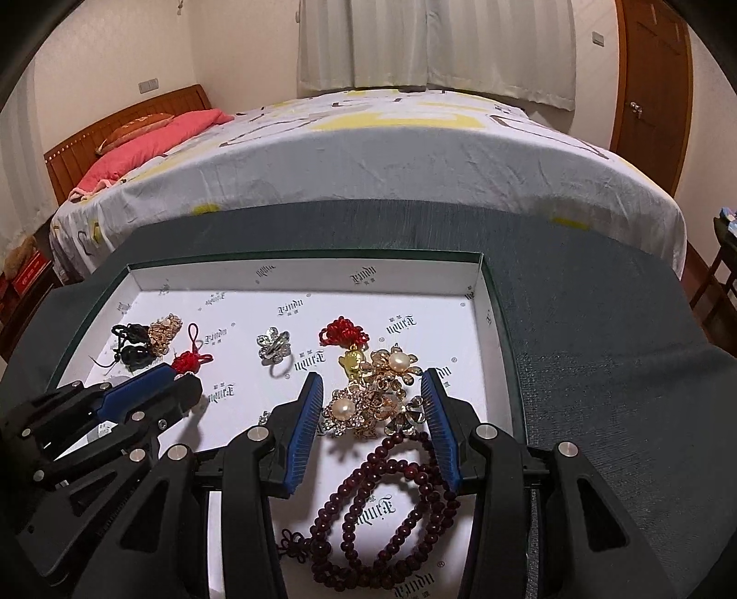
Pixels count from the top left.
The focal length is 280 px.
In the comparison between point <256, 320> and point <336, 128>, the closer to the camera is point <256, 320>.
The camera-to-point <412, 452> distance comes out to 119 mm.
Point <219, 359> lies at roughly 164 mm from the camera.
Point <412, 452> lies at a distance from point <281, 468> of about 72 mm.
